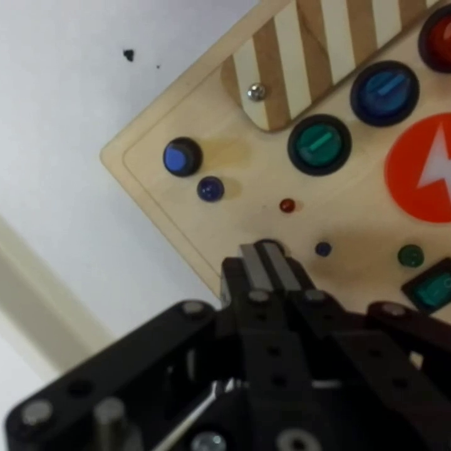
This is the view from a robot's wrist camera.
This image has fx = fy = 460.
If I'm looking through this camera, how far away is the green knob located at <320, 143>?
156 mm
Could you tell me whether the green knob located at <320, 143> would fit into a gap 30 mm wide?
yes
